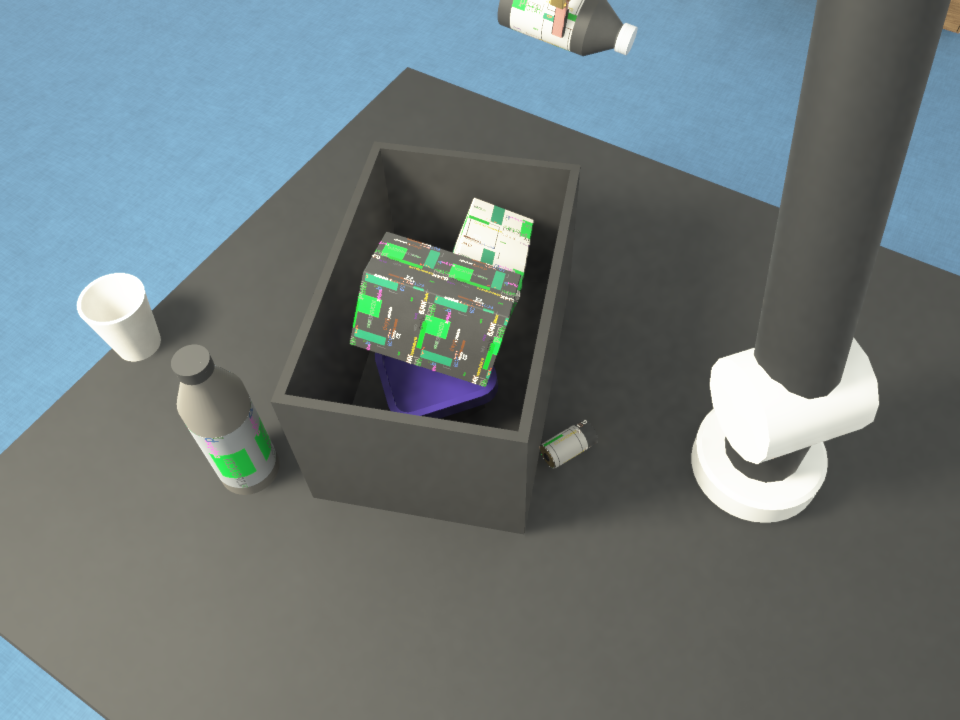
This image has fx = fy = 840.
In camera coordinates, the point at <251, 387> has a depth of 0.858 meters.
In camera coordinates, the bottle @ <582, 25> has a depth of 0.876 meters.
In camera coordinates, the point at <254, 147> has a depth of 2.120 meters.
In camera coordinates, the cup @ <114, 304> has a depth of 0.871 meters.
